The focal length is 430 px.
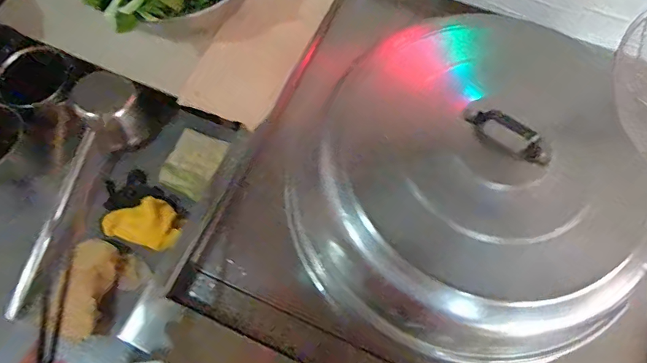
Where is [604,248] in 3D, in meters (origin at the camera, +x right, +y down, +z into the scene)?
(0.379, 0.091, 0.586)

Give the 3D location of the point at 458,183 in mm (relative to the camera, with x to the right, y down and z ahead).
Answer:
(212, 3, 684)

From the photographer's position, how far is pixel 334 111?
724 millimetres

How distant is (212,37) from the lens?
0.84m

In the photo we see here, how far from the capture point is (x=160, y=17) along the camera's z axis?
2.372 feet

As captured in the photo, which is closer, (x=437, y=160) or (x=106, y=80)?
(x=437, y=160)

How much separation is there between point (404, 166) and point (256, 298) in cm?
32.5

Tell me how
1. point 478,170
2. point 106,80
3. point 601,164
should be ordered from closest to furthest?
point 601,164
point 478,170
point 106,80

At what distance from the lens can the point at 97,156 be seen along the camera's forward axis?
84.2 cm

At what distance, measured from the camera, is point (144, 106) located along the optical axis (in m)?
0.83

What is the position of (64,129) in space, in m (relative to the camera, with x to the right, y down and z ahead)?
(-0.478, -0.097, 0.802)

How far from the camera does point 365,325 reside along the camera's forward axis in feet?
2.21

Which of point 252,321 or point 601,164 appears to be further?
point 252,321

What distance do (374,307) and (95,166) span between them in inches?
23.44

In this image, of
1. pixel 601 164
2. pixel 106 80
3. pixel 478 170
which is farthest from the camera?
pixel 106 80

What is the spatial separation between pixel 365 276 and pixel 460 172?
0.22m

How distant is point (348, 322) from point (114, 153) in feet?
1.82

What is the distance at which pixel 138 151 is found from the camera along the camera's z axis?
2.833ft

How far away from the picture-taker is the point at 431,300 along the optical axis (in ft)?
2.10

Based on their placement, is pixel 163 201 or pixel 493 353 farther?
pixel 163 201

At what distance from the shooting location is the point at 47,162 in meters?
0.81

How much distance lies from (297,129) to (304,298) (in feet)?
0.92

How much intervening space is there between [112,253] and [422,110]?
23.10 inches
